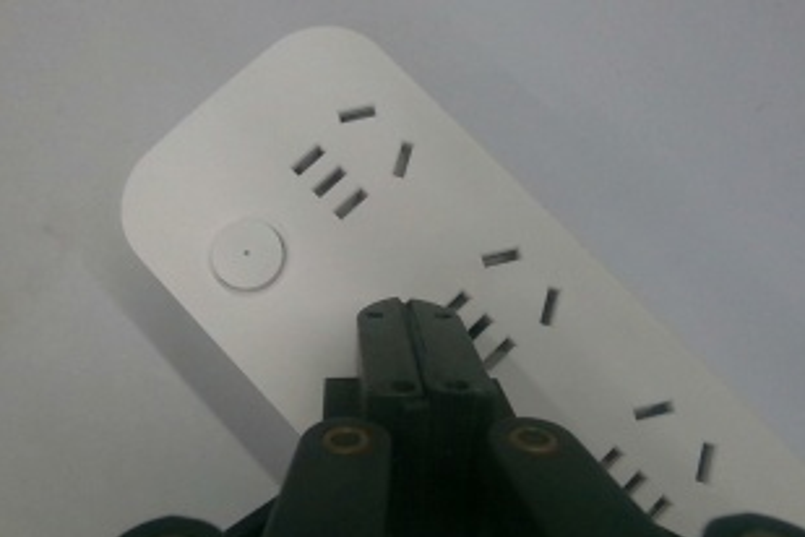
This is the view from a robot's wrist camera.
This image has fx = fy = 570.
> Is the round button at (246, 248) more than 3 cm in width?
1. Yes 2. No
2.
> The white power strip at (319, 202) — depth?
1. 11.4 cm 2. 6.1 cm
1.
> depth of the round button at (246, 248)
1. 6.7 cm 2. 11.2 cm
2.
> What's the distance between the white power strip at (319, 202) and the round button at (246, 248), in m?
0.017 m
